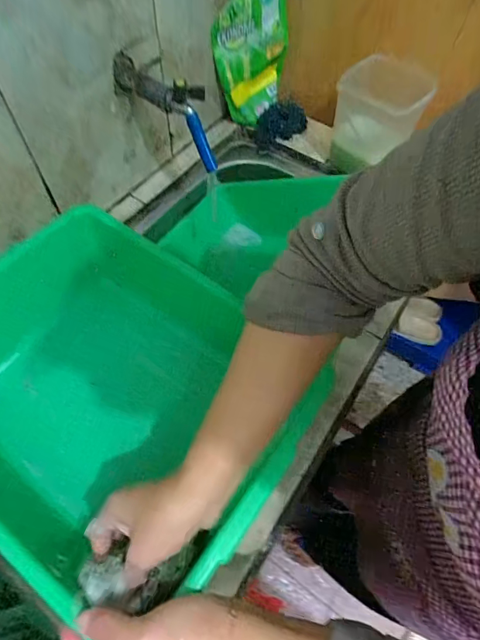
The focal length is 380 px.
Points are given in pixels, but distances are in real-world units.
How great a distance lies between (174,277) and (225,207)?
31.1cm

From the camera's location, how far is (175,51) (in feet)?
2.184

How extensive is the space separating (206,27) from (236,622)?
0.825 m

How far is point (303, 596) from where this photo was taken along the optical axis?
1078 millimetres

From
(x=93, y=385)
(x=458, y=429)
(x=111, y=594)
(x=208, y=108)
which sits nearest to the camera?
(x=458, y=429)

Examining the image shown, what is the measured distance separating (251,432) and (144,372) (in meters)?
0.261

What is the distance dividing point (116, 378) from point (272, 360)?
0.292 meters

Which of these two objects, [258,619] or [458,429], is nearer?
[458,429]

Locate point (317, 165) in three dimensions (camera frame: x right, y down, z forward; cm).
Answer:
(15.6, -31.1, 77.1)

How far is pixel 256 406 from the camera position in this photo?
290mm

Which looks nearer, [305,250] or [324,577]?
[305,250]

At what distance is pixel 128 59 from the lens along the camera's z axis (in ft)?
1.804

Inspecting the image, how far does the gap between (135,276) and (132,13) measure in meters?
0.367

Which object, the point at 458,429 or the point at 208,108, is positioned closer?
the point at 458,429

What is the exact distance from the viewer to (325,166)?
0.762 m

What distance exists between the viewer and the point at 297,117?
0.809 m

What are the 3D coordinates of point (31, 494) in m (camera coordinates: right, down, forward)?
(-0.229, 0.192, 0.420)

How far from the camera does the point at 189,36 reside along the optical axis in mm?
654

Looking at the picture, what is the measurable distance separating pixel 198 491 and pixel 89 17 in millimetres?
554

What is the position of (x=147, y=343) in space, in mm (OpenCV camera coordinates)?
(-127, 33, 525)

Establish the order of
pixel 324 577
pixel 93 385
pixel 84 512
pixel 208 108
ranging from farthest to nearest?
pixel 324 577 > pixel 208 108 > pixel 93 385 > pixel 84 512

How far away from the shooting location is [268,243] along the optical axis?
824 mm

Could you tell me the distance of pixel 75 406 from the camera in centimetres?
47.8
